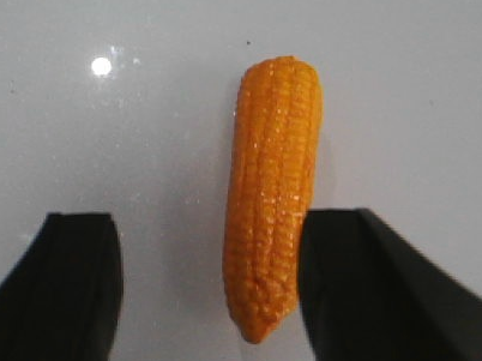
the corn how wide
About 3.8 cm across.
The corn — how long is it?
About 13.7 cm.
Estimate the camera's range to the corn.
Looks like 29.0 cm.
